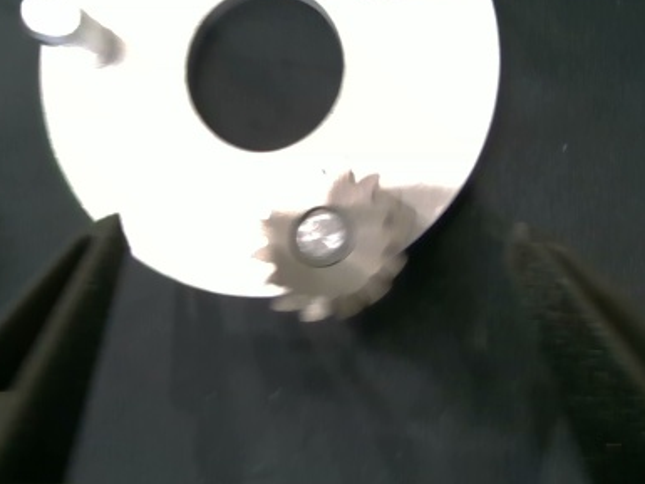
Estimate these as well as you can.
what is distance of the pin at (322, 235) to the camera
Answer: Somewhere near 0.136 metres.
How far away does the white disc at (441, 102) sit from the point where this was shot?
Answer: Maybe 0.164 metres.
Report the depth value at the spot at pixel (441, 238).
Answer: It's 0.172 metres away.
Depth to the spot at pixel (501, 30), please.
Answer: It's roughly 0.170 metres from the lens.
